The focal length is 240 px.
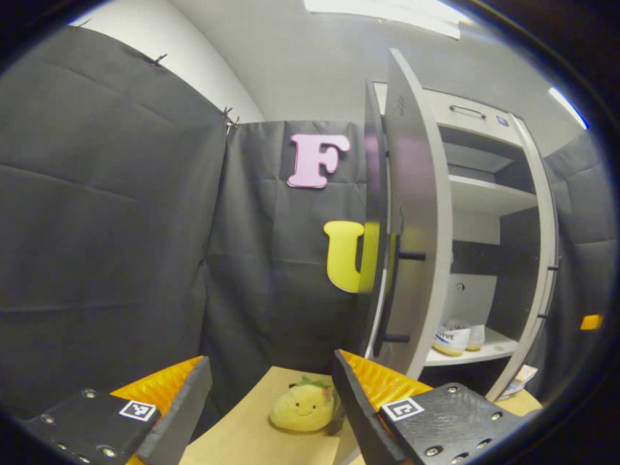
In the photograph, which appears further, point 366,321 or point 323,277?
point 323,277

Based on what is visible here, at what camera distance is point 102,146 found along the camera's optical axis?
445 millimetres

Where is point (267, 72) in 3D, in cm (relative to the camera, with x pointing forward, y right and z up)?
(208.0, -37.9, 215.5)

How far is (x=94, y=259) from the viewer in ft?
1.485

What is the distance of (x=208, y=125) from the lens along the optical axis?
99.5 centimetres

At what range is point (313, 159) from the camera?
3.664 ft

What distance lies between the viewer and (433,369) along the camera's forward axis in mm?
496

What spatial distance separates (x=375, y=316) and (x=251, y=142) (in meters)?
1.129

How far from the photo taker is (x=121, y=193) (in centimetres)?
55.1

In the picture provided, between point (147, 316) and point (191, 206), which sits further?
point (191, 206)

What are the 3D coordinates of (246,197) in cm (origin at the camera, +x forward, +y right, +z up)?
(108.2, -30.5, 19.3)

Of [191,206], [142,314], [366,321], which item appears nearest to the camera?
[366,321]

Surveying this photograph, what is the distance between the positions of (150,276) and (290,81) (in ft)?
9.130

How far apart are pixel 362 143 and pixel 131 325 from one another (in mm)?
1360

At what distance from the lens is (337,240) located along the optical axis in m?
1.021

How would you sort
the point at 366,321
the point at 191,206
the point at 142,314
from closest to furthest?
the point at 366,321, the point at 142,314, the point at 191,206

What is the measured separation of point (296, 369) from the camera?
951mm

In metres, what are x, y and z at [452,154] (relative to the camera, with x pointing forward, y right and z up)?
(0.624, 0.485, 0.293)

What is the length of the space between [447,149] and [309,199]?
66.2 cm

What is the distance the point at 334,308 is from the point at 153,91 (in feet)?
4.270

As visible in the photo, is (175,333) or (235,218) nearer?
(175,333)

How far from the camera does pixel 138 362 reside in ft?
1.798

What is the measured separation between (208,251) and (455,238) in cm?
105.7
